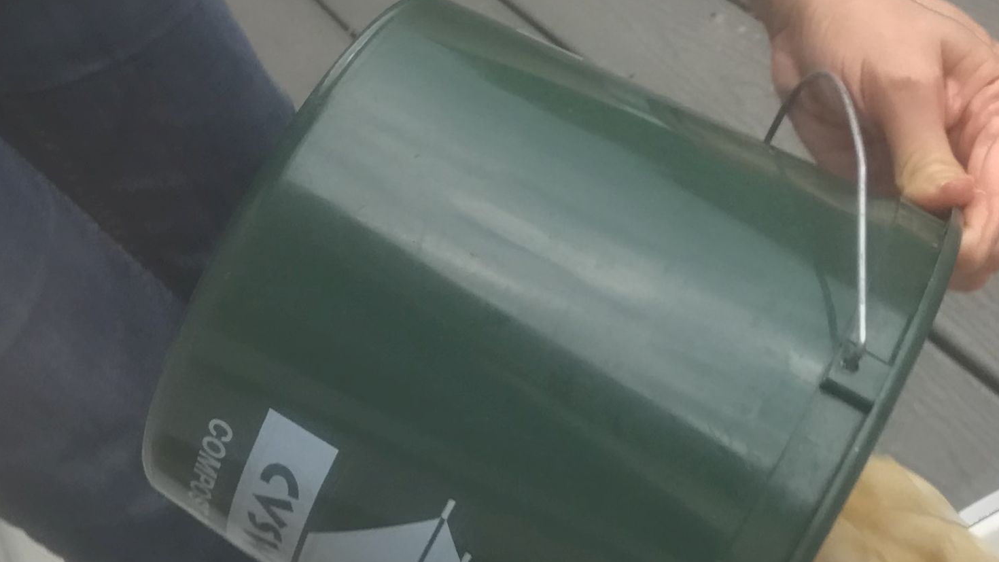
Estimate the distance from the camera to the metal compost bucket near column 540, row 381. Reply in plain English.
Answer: I'd estimate 58.4cm.
